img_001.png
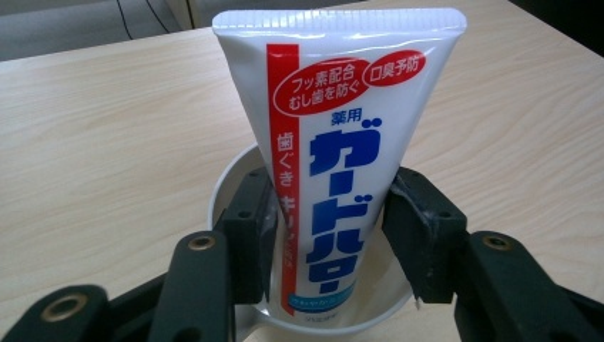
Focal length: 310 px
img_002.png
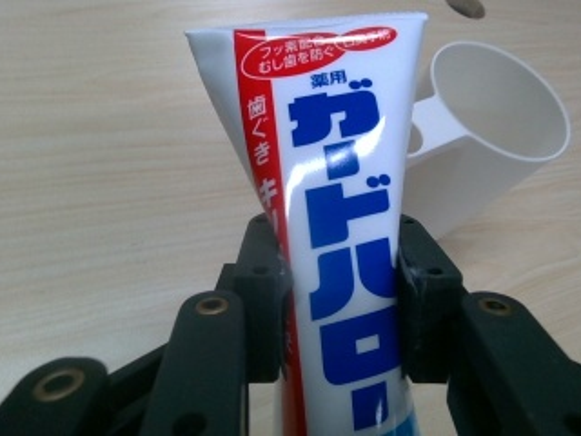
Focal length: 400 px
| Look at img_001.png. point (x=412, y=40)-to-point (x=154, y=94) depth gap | 21.0 centimetres |
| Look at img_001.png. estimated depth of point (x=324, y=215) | 8.5 centimetres |
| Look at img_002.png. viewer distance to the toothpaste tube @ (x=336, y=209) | 8.4 centimetres |
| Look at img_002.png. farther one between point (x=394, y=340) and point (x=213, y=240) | Point (x=213, y=240) |
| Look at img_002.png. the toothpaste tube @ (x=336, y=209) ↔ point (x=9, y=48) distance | 27.8 centimetres |
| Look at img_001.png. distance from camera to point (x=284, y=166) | 7.6 centimetres |
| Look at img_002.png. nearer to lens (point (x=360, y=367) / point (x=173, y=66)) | Point (x=360, y=367) |
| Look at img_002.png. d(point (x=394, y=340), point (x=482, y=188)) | 14.3 centimetres |
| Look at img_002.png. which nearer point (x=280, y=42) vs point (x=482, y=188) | Point (x=280, y=42) |
